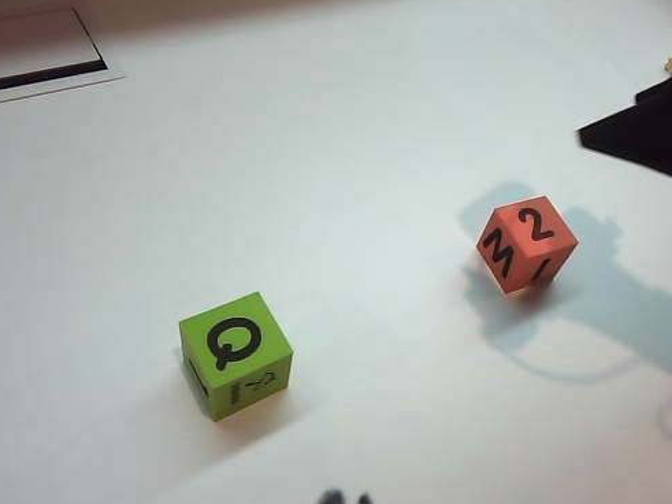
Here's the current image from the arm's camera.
Question: the depth at the orange-red block at x=524, y=245, in cm? Just the number.
Answer: 47.3

Question: How much is the width of the orange-red block at x=524, y=245, in cm? Just the number.
Answer: 7.2

Question: As seen in the photo, which lies farther from the camera: the green block at x=236, y=355 or the recessed plate?
Answer: recessed plate

